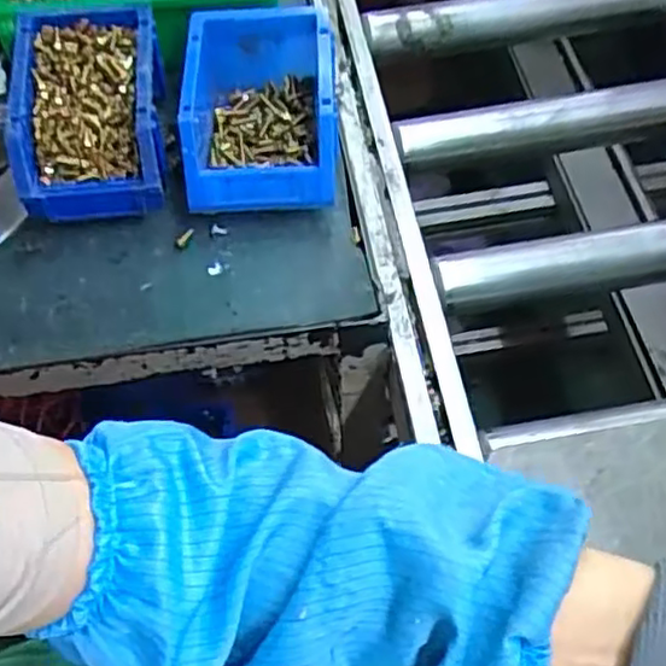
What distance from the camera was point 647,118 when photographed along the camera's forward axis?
697 mm

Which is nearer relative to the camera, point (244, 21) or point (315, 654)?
point (315, 654)

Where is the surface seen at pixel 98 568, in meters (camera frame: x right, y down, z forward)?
(-0.084, 0.085, 0.266)

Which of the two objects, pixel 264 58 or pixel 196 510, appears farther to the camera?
pixel 264 58

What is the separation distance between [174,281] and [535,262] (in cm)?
27.8

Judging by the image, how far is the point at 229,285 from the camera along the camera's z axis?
21.42 inches

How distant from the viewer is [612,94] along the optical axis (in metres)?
0.69

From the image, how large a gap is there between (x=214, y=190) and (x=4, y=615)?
357 mm

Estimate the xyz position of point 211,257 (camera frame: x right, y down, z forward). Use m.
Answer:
(-0.089, -0.055, 0.551)

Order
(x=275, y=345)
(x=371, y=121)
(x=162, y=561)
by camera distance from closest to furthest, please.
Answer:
(x=162, y=561)
(x=275, y=345)
(x=371, y=121)

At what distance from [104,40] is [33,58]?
55 millimetres

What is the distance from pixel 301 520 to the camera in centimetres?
29.9

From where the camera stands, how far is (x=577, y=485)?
48.3 centimetres

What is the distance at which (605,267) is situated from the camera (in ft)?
1.98

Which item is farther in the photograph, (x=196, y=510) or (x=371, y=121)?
(x=371, y=121)

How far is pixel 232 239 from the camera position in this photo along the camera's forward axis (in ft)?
1.84

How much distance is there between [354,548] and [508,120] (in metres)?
0.50

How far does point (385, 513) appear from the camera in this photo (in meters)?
0.29

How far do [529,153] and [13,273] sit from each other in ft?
1.50

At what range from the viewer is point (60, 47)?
0.57 metres

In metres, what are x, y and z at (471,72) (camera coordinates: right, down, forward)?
(0.144, -0.273, 0.810)

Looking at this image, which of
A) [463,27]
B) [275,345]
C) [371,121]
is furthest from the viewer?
[463,27]

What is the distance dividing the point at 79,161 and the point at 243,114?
14.1 cm
